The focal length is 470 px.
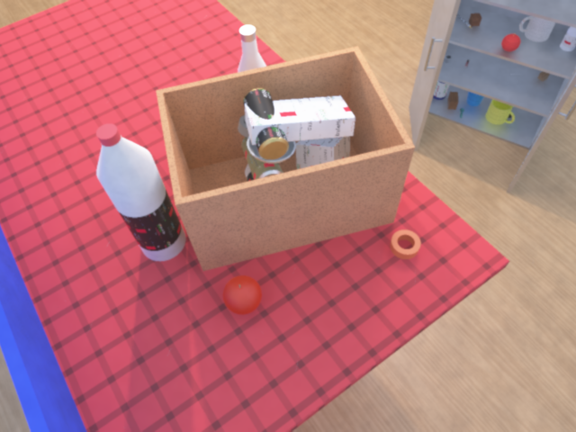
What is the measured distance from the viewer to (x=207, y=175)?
1.001m

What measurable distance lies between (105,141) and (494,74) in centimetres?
175.9

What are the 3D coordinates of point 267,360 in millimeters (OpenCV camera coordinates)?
(-34, 241, 784)

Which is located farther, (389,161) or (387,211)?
(387,211)

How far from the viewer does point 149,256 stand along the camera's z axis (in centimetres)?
88.4

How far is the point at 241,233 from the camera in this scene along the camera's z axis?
2.653 ft

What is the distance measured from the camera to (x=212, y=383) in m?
0.767

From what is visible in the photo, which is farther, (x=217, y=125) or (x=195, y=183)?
(x=195, y=183)

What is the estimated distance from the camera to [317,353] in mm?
788

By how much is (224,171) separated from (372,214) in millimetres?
333

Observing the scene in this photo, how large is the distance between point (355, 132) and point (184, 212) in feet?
1.438

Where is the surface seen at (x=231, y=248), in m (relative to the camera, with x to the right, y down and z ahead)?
(-0.101, 0.059, 0.841)

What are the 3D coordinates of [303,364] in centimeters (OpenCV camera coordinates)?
(2.6, 24.7, 77.8)

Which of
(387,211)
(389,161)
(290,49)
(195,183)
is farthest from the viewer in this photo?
(290,49)

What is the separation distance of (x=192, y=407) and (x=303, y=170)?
0.416 m

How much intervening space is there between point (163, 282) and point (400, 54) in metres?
1.896

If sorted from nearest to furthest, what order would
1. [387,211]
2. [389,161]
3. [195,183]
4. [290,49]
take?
1. [389,161]
2. [387,211]
3. [195,183]
4. [290,49]

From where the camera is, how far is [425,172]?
192.5 cm

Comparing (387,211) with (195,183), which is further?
(195,183)

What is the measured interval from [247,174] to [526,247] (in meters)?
1.243

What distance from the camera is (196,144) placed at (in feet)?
3.137

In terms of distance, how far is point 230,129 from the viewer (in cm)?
94.7

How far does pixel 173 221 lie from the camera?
0.838m
